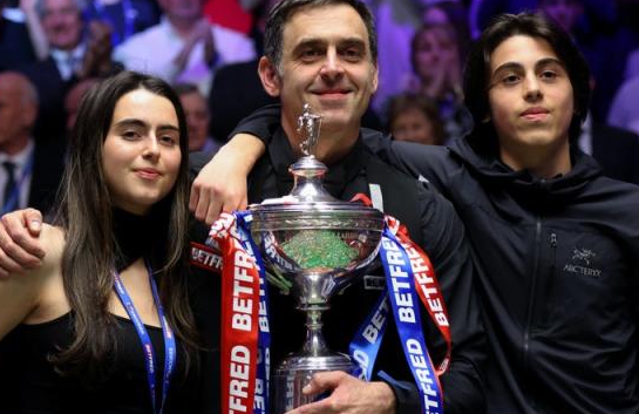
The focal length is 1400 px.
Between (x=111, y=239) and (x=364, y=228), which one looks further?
(x=111, y=239)

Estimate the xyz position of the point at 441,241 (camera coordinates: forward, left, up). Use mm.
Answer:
(2853, -248, -69)

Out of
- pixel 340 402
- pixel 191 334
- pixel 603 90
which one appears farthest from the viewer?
pixel 603 90

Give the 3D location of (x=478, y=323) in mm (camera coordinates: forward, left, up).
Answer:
(2787, -318, -231)

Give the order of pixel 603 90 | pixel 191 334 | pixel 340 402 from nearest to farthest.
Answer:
pixel 340 402, pixel 191 334, pixel 603 90

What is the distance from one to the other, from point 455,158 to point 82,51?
4600mm

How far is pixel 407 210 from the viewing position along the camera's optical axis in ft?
9.35

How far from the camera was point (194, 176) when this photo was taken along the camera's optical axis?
3.00 meters

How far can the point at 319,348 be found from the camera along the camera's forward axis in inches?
95.7

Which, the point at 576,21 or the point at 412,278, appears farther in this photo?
the point at 576,21

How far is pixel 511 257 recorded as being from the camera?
9.68 ft

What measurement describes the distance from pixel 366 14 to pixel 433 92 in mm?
4361

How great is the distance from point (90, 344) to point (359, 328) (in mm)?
515

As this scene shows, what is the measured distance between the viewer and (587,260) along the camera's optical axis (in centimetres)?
294

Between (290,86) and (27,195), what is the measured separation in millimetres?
4380

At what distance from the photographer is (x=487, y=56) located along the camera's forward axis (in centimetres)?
304

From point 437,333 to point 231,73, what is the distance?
451cm

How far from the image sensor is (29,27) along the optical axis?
7.51m

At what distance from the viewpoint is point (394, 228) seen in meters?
2.70

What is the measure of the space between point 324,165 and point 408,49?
4.95 m

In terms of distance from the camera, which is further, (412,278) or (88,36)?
(88,36)

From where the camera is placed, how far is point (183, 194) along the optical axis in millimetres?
2872

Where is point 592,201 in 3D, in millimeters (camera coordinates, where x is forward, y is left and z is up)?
(3016, -589, 13)
